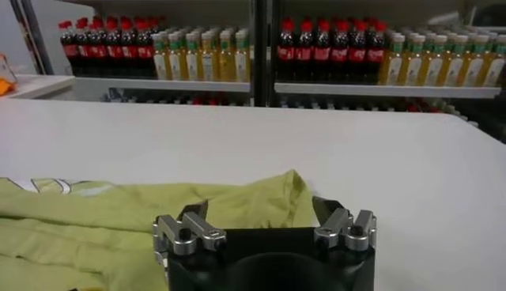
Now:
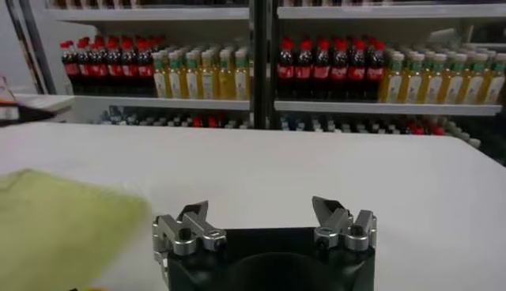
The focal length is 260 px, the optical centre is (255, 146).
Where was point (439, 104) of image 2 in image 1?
[438, 87]
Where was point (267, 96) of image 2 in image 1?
[267, 79]
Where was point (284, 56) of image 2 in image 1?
[284, 37]
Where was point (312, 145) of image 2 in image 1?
[311, 122]
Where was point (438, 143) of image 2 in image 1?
[435, 120]
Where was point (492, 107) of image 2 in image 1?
[492, 89]
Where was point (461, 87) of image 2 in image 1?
[461, 69]
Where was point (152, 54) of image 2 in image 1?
[152, 36]
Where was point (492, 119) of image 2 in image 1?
[491, 102]
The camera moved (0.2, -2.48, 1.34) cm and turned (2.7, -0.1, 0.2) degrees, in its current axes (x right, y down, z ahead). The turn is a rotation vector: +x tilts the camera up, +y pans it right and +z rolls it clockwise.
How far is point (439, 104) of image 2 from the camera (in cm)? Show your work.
Match in image 1: (438, 87)
Lens distortion: small
Corrected for the turn = (438, 87) rotated by (-2.7, 0.1, -0.2) degrees = (437, 99)
Shift in y = 99 - 104 = -5 px, too small to triangulate
Depth ≈ 101.9 cm
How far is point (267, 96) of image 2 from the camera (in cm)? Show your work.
Match in image 1: (267, 79)
Lens distortion: small
Corrected for the turn = (267, 79) rotated by (-2.7, 0.1, -0.2) degrees = (267, 92)
Shift in y = 92 - 96 = -4 px, too small to triangulate
Depth ≈ 101.1 cm
